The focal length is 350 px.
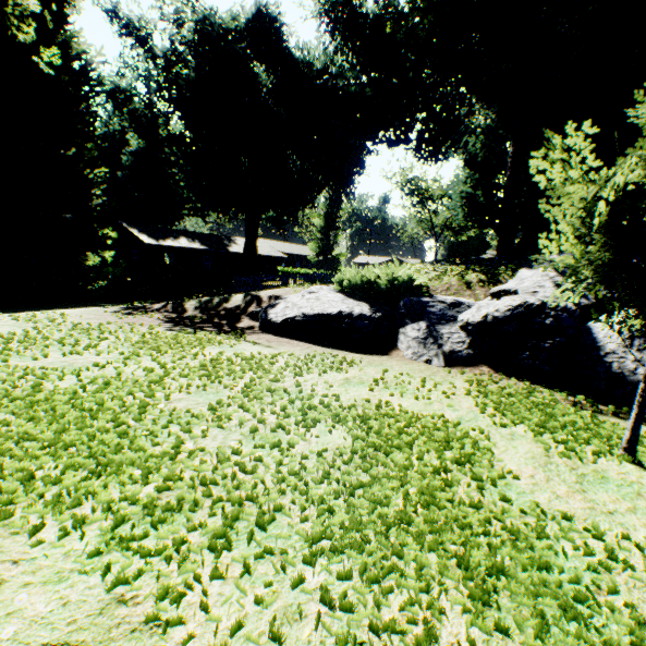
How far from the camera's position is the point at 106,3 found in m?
30.4

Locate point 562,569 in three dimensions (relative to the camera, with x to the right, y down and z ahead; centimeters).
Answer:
(175, 180, 252)

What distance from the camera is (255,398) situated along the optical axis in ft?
17.2

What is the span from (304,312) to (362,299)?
2113mm

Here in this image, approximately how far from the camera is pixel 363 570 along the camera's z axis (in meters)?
2.38

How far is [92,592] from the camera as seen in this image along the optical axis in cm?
211

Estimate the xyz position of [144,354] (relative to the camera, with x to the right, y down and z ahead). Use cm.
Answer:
(-353, 63, 694)

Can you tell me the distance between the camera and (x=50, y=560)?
7.53 ft

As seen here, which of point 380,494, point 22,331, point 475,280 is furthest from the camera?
point 475,280

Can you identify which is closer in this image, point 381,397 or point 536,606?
point 536,606

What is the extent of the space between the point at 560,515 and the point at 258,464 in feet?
9.33

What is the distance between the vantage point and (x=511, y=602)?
7.41 feet

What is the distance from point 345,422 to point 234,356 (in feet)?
11.7

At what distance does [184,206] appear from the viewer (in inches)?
1530

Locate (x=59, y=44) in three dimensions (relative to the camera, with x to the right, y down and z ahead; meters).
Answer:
(-15.52, -16.41, 20.74)

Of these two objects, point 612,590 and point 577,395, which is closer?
point 612,590

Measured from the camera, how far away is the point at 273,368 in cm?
664

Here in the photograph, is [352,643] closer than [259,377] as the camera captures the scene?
Yes

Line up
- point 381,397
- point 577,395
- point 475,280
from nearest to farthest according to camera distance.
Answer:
point 381,397
point 577,395
point 475,280

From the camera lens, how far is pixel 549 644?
77.8 inches

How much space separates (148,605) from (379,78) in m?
28.9

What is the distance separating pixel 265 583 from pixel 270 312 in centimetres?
853

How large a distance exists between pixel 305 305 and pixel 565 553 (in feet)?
26.9
